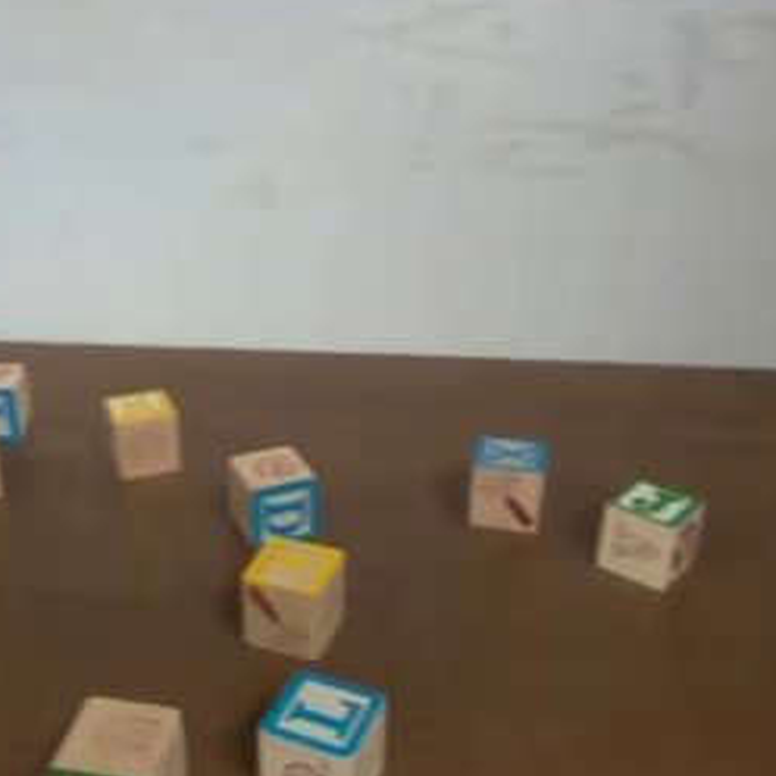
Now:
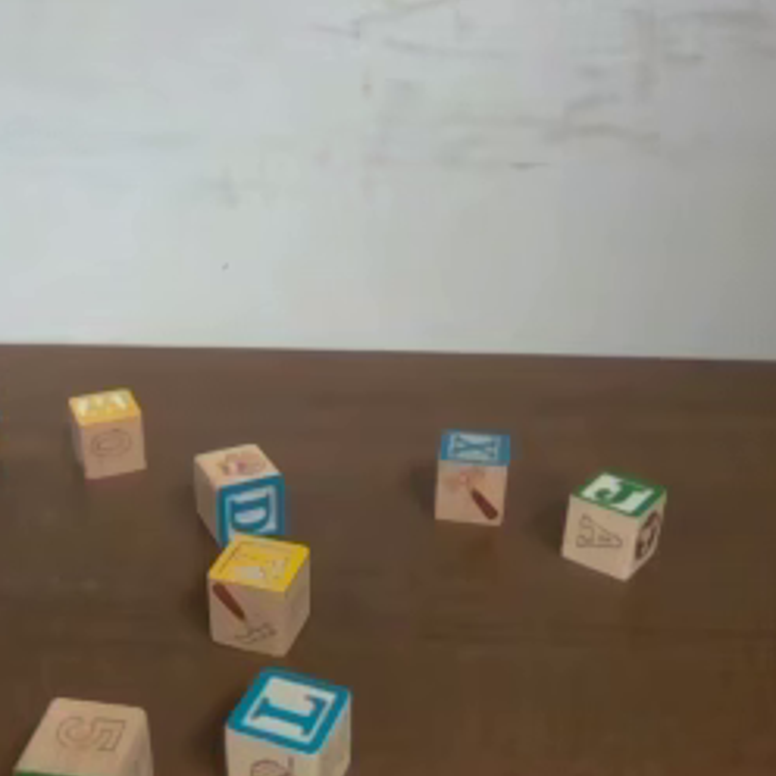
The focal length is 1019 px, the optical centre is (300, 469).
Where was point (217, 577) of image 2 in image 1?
[251, 579]
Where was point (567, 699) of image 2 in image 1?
[602, 709]
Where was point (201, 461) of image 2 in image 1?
[236, 463]
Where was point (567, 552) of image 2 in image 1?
[603, 561]
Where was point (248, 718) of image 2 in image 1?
[282, 720]
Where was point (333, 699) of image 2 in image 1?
[367, 703]
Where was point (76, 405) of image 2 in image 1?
[112, 405]
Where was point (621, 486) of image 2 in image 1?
[658, 495]
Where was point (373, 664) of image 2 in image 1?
[408, 670]
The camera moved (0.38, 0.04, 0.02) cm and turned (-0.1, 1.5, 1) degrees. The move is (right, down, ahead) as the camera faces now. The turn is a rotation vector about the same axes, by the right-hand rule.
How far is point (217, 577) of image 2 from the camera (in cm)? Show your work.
Same point in image 1: (251, 579)
Lens distortion: small
Without the rotation = (251, 579) rotated by (0.1, -1.5, -1) degrees = (226, 578)
Disparity in x = 226 - 217 = 9 px, too small to triangulate
Depth ≈ 37.1 cm
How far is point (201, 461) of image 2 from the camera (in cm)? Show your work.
Same point in image 1: (236, 463)
Lens distortion: small
Without the rotation = (236, 463) rotated by (0.1, -1.5, -1) degrees = (209, 463)
Disparity in x = 209 - 201 = 8 px, too small to triangulate
Depth ≈ 44.4 cm
